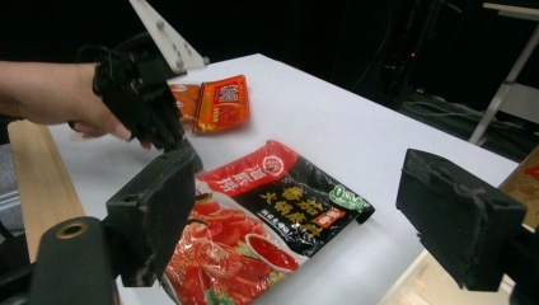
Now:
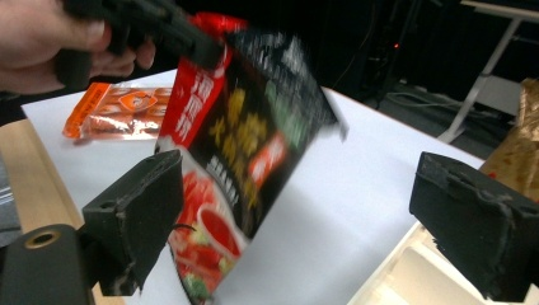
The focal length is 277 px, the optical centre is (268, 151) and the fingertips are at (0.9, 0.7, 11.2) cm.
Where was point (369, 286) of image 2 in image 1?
[395, 293]
